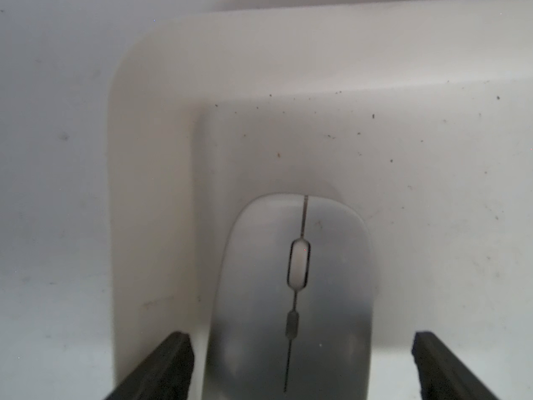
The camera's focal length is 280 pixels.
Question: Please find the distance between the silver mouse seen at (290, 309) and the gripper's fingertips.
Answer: roughly 11 mm

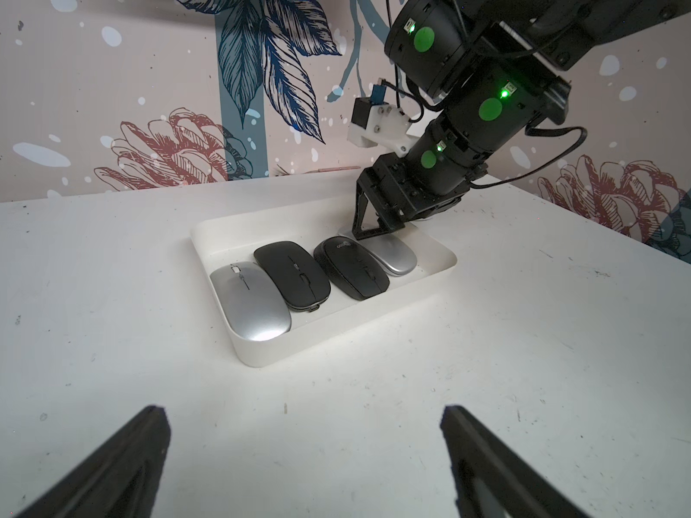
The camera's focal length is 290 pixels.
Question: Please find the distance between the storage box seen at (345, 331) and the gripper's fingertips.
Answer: roughly 198 mm

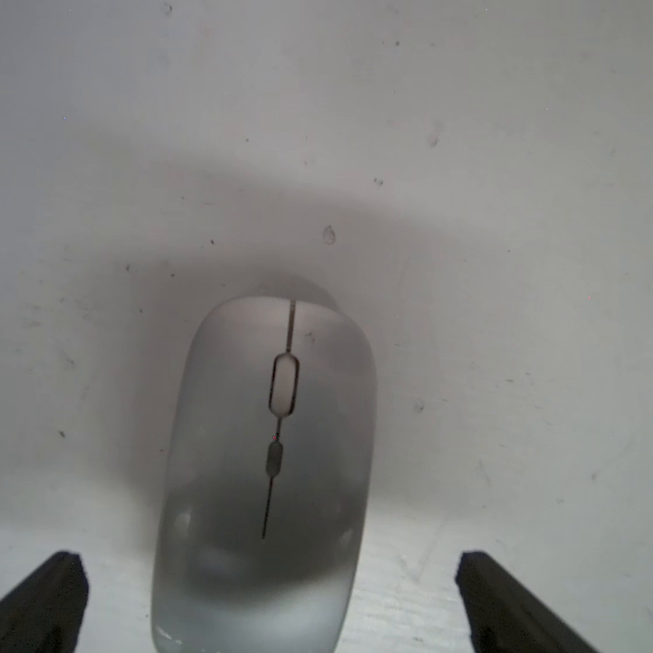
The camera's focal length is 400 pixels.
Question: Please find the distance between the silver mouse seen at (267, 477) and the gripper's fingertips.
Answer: roughly 20 mm

